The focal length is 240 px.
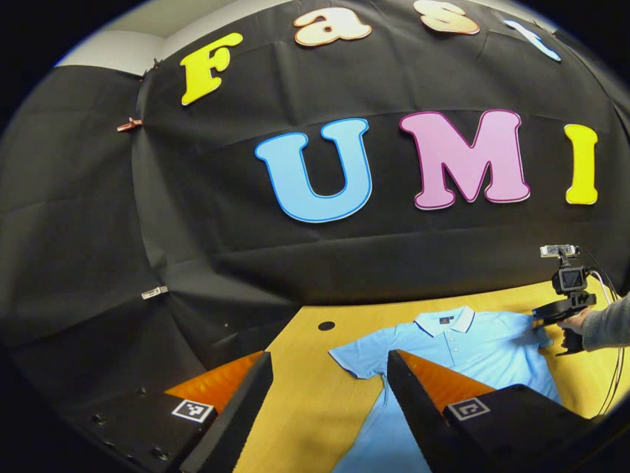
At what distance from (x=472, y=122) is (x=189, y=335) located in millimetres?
1124

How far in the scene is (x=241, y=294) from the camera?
29.50 inches

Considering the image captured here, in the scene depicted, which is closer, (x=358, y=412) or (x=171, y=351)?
(x=358, y=412)

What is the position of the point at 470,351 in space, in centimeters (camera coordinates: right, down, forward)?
(33.9, 28.2, 38.0)

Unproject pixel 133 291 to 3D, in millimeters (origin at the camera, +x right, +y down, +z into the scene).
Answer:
(-569, 183, 562)

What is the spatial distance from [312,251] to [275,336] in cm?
38.0

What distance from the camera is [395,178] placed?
1.819 ft

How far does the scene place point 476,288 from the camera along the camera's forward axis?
58.8 centimetres

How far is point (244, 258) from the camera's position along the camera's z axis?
73.7 cm

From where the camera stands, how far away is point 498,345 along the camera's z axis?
363 mm

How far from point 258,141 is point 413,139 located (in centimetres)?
40.7

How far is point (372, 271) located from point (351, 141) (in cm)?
40.7

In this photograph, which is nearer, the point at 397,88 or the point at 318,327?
the point at 397,88

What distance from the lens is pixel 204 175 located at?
0.676 m

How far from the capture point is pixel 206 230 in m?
0.733

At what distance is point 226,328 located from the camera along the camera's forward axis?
72.7cm

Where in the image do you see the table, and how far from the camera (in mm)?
(300, 413), 332 mm

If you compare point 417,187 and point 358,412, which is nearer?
point 358,412
